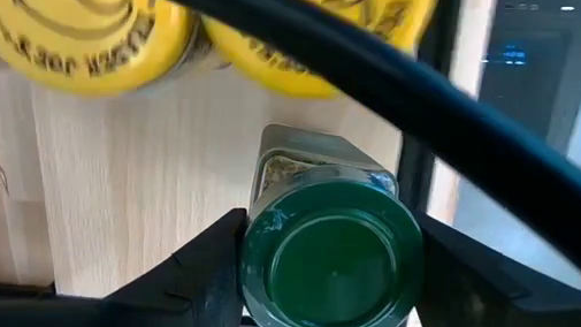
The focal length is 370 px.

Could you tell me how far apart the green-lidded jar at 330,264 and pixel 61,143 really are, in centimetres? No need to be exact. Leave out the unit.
19
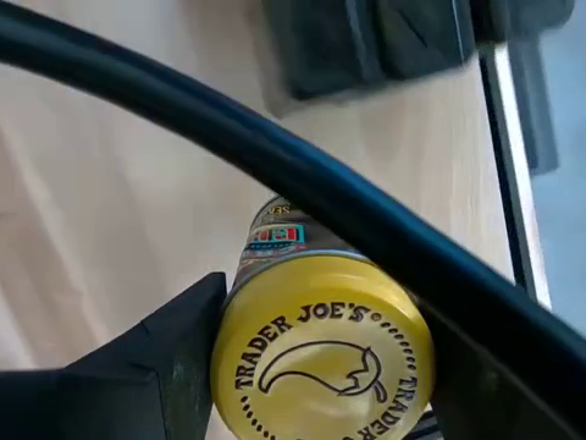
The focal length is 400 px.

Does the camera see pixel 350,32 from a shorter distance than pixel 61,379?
no
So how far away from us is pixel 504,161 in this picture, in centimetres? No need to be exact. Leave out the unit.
23
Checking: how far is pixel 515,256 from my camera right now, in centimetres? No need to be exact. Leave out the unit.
25
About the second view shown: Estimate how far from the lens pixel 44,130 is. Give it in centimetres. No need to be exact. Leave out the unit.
23
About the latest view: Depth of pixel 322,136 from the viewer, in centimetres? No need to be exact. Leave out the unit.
21
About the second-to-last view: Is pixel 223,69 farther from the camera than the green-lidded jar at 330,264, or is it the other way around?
pixel 223,69
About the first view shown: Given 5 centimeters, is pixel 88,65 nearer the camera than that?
no
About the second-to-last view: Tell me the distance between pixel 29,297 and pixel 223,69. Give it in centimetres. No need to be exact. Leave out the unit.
24
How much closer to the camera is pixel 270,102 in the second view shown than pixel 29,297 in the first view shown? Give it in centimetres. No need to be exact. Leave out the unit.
8
